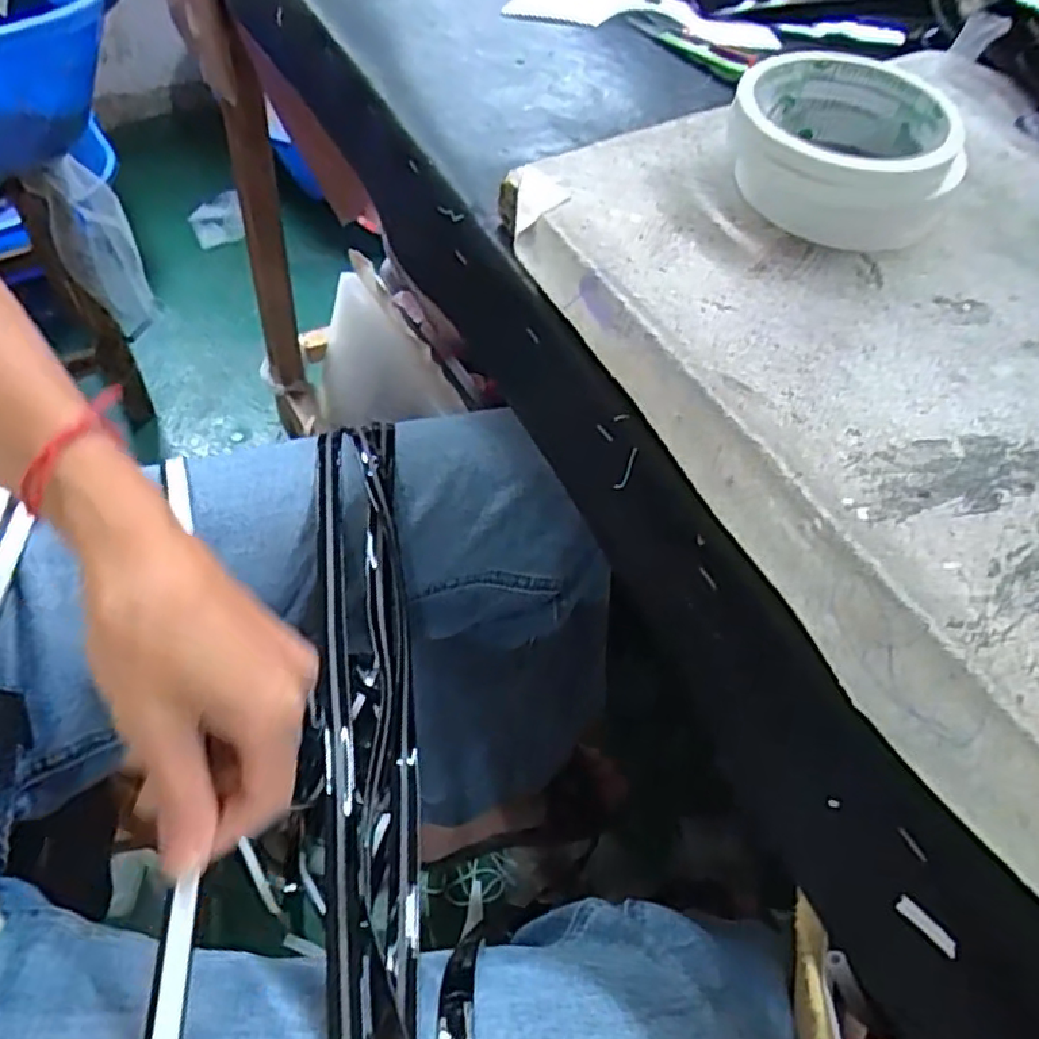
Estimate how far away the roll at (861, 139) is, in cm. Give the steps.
Edges: (729, 148), (965, 148)
Physical size ≈ 9.9 cm
Size in the image = 965 - 729 = 236 px
Focal length ≈ 820 px
Distance from the camera = focal length × physical size / size in the image = 820 × 9.9 / 236 = 34.4 cm
